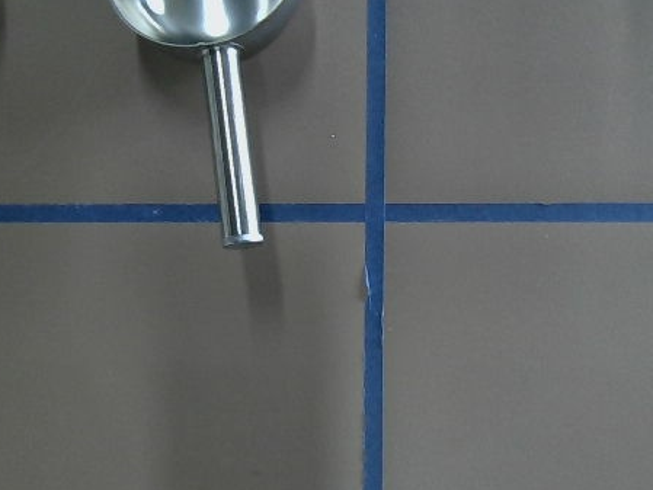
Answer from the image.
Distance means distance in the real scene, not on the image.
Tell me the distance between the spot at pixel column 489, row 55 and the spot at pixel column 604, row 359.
about 0.171m
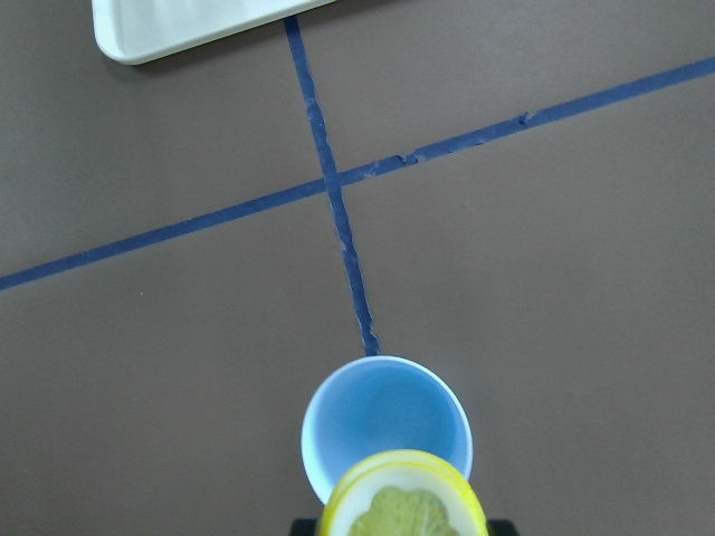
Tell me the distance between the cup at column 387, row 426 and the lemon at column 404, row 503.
about 0.164m
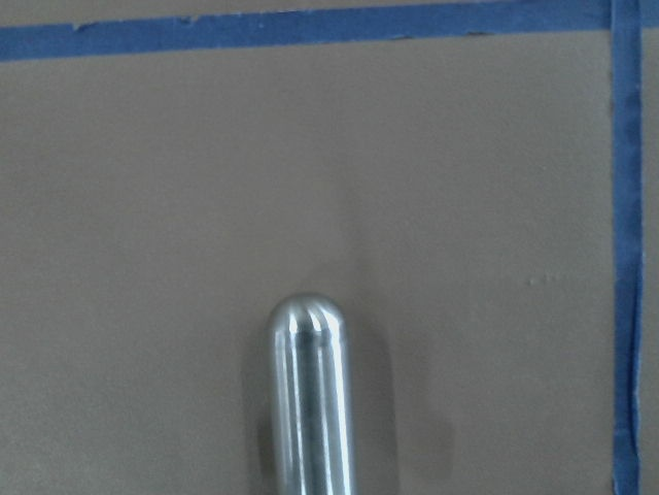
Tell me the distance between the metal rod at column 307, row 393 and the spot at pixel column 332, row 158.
about 0.072m
